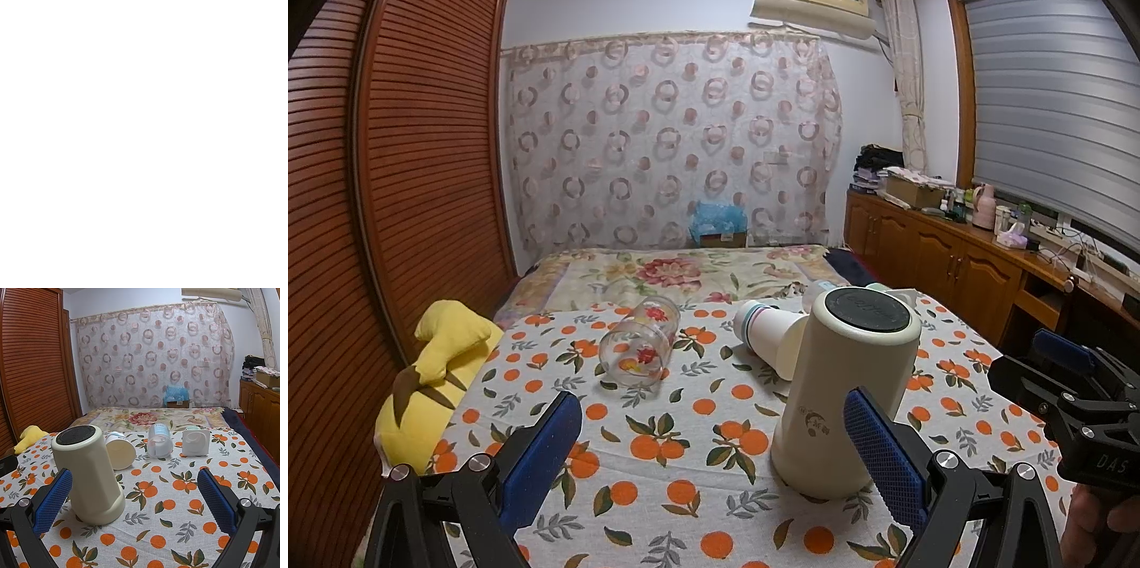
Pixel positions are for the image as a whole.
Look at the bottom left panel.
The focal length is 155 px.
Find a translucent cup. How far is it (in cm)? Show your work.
Location: (159, 441)
Endpoints: (147, 441), (171, 441)
Size in the image = 171 - 147 = 24 px
True size ~ 5.4 cm
Depth = focal length * true size / size in the image = 155 * 5.4 / 24 = 34.9 cm
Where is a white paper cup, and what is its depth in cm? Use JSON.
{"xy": [120, 453], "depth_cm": 31.3}
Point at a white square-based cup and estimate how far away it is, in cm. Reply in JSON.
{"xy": [196, 442], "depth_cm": 32.7}
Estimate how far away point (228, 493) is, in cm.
7.2
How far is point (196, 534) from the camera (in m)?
0.162
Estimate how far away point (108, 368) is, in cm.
219.5
